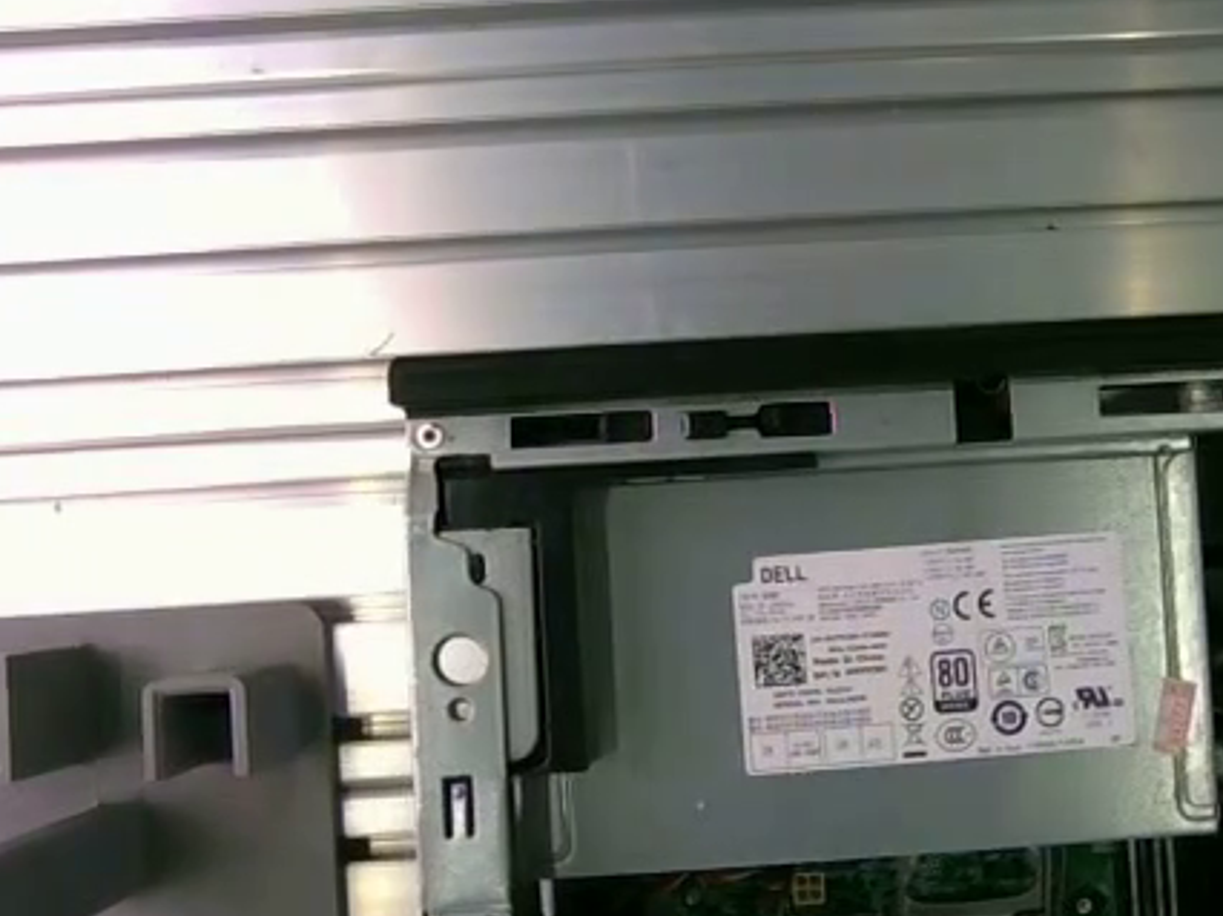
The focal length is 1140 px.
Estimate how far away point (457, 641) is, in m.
0.21
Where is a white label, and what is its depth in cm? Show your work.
Location: (940, 650)
Endpoints: (738, 669), (1127, 637)
Span in pixels = sqrt((1127 - 738)**2 + (669 - 637)**2) = 390 px
Actual span ~ 7.7 cm
Distance from the camera = focal length * actual span / span in pixels = 1140 * 7.7 / 390 = 22.5 cm
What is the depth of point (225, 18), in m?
0.38
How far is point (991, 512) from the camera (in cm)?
22.5
